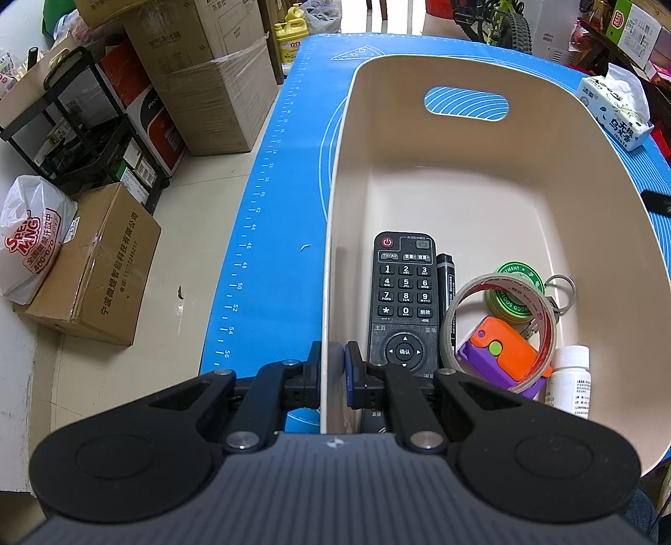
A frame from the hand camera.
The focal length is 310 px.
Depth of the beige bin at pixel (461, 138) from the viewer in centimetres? 26.4 centimetres
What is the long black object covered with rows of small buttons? It is a remote control.
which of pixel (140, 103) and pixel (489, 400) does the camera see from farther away pixel (140, 103)
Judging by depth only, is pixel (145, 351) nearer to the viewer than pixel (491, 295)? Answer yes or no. no
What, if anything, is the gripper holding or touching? The gripper's two fingers are positioned on either side of the near-left wall of the beige bin, although it is not clear whether they are touching it.
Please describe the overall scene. A table covered with a blue mat printed with white measurement markings supports a large beige bin containing several small household items. Cardboard boxes, a plastic bag and a black rack stand on the tiled floor to the left. A black gripper extends into the view from the bottom.
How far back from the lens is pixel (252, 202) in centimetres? 29.8 centimetres
